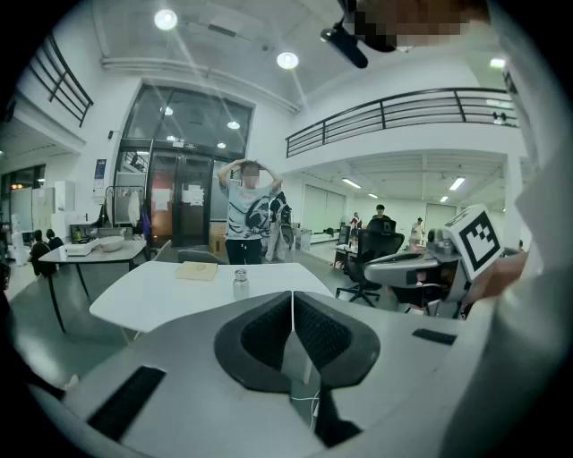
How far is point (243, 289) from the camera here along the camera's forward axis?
0.546 m

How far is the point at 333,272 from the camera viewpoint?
8.842 ft

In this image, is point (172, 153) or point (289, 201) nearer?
point (172, 153)

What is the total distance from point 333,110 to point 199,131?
3476 millimetres

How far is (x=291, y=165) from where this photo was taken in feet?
12.483

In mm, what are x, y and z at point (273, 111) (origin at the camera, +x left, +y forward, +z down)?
(508, 3532, -3656)

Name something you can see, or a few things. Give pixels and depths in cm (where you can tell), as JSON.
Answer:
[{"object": "small travel cup", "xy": [241, 284], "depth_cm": 53.8}, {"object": "rounded white table", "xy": [144, 301]}]

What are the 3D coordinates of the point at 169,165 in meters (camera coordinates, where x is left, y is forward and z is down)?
(2.885, 2.472, -1.454)

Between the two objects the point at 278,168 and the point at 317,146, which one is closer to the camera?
the point at 317,146

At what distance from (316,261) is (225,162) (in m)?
3.600

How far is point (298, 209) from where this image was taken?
4749 millimetres

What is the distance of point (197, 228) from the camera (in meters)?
3.180

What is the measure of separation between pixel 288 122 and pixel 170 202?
430.5cm

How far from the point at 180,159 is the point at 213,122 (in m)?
1.357

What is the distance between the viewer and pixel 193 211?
306.2cm

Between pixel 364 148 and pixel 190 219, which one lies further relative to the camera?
pixel 190 219

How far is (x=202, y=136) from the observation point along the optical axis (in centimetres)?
278.3

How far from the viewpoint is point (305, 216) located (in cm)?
489.1
